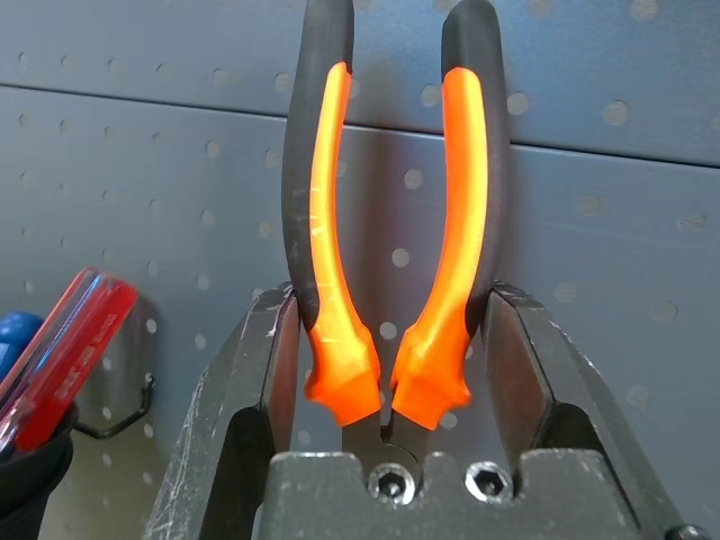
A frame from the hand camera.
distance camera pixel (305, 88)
11.6 centimetres
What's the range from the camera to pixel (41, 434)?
15.1 centimetres
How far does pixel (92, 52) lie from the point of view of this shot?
17.9 centimetres
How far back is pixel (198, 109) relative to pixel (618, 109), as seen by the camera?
4.7 centimetres
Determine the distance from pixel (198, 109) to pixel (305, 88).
6.7 centimetres
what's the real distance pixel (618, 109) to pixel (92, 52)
19.4 centimetres
